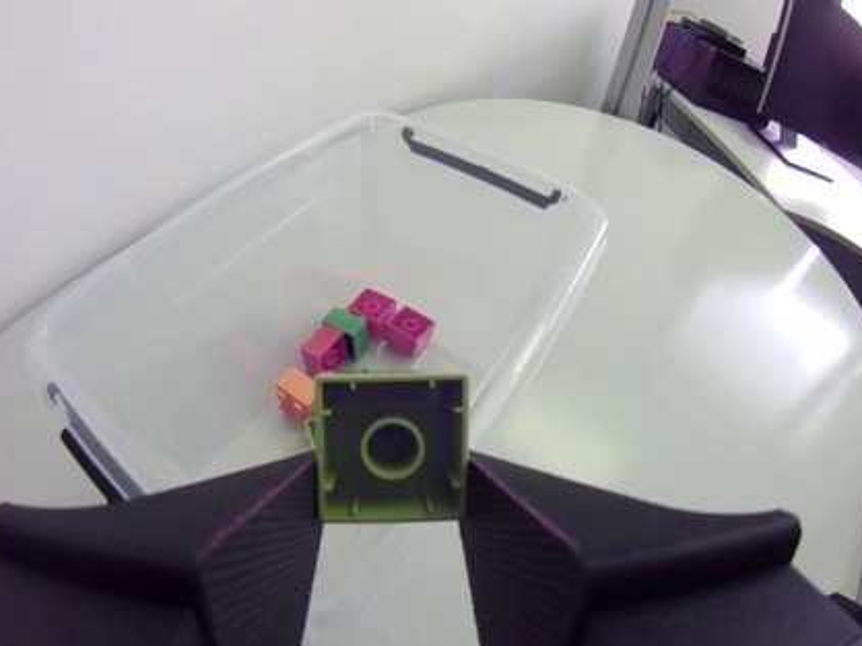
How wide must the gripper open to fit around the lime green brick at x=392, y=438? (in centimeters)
3.3
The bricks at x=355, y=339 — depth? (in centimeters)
36.7
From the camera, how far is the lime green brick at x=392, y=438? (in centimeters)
10.1
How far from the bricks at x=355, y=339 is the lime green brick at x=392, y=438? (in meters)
0.268
